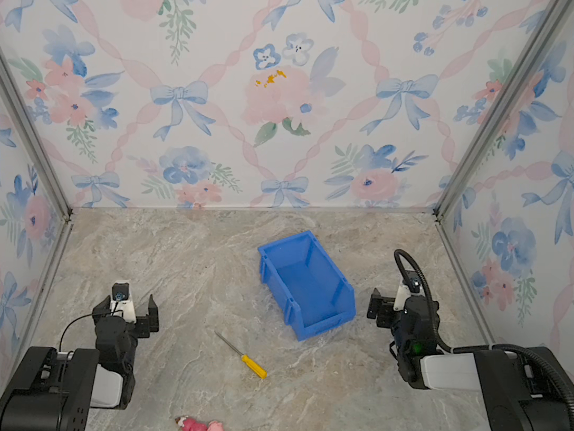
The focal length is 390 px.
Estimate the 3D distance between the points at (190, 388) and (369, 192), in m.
0.780
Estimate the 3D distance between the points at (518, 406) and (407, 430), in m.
0.412
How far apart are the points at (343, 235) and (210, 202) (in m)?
0.417
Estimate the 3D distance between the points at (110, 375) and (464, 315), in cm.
86.6
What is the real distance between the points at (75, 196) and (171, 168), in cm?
33.1
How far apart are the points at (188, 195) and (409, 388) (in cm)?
79.1
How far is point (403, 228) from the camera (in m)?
1.180
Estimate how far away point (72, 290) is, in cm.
104.9
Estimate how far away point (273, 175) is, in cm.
117.0
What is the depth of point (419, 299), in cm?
76.0
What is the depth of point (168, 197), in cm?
122.8
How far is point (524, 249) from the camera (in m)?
0.917
